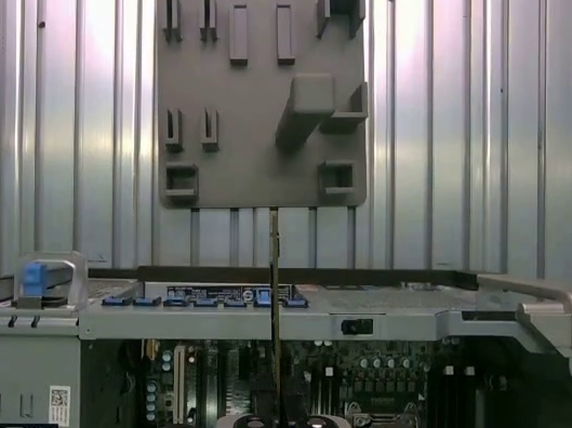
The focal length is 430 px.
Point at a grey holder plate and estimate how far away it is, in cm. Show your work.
Position in the image: (248, 141)
Endpoints: (158, 96), (367, 94)
Apparent size = sqrt((367 - 158)^2 + (96 - 94)^2) = 209 px
True size: about 20.3 cm
Distance from the camera = focal length * true size / apparent size = 430 * 20.3 / 209 = 41.8 cm
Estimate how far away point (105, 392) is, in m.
0.319
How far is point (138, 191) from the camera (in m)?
0.433
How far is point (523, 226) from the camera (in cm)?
43.7
